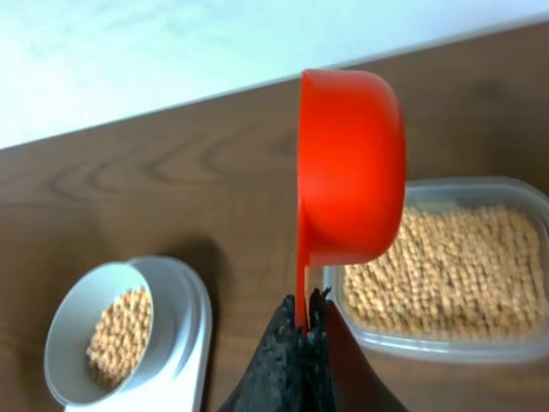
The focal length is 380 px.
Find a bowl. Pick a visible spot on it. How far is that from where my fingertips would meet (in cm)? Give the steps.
Where the fingertips would meet: pixel (295, 338), depth ≈ 9.5 cm
Bowl: pixel (115, 278), depth ≈ 36.5 cm
Forward = object depth - fingertip depth = 36.5 - 9.5 = 27.0 cm
Right of the fingertips ≈ -17.3 cm
Down from the fingertips ≈ 4.2 cm
Distance = sqrt(forward^2 + right^2 + down^2) = sqrt(27.0^2 + (-17.3)^2 + 4.2^2) = 32.3 cm
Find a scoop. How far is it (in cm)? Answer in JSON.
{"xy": [350, 131], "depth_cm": 9.4}
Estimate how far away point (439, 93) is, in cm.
40.3
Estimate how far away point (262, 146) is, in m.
0.46
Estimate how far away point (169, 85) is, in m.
0.52
